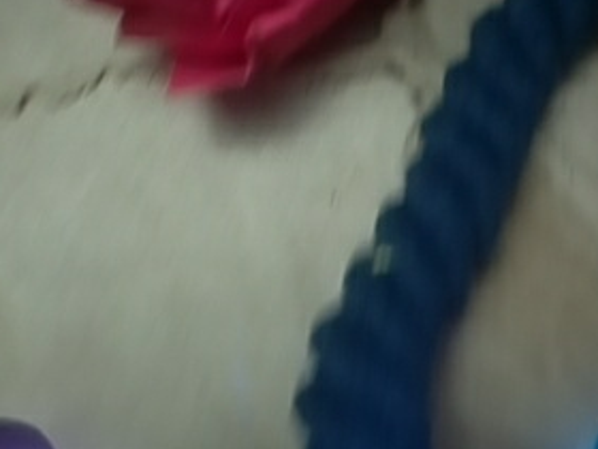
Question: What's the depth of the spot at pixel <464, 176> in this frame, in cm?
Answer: 11.3cm.

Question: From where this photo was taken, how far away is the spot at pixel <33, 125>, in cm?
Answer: 13.5cm.

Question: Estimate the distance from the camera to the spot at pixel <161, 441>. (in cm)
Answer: 12.8cm.

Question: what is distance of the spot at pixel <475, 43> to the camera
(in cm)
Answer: 11.9cm.

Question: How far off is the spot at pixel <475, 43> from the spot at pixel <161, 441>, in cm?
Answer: 9.0cm.

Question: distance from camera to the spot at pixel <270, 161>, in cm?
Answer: 13.0cm.

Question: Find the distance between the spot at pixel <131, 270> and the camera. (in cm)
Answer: 13.1cm.

